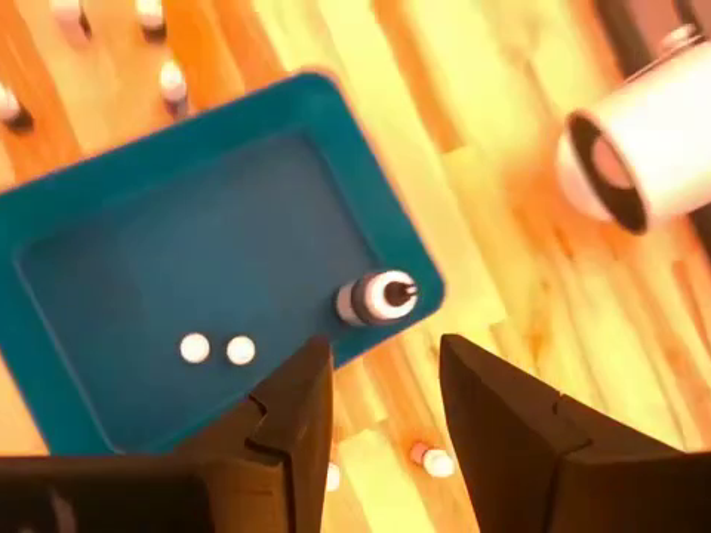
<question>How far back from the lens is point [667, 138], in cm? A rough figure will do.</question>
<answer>~32cm</answer>
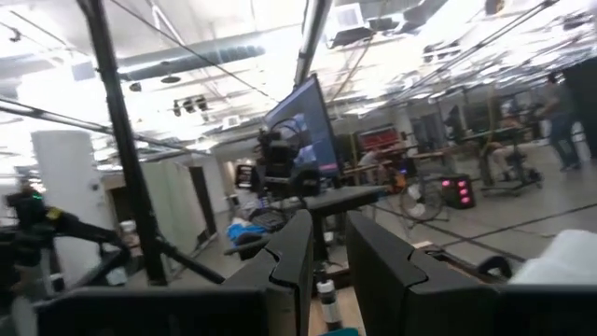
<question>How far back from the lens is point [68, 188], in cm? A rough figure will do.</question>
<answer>~380cm</answer>
